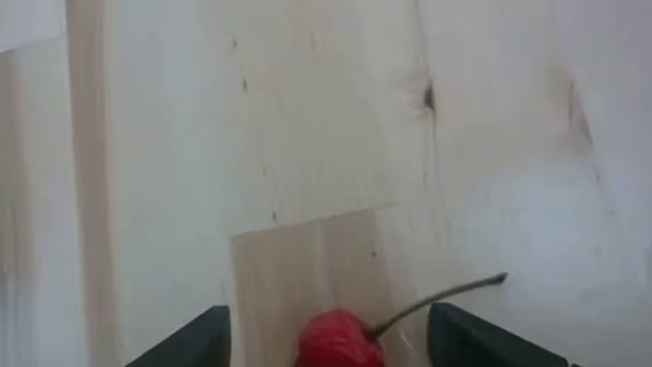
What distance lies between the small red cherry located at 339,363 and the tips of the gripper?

~0.6 in

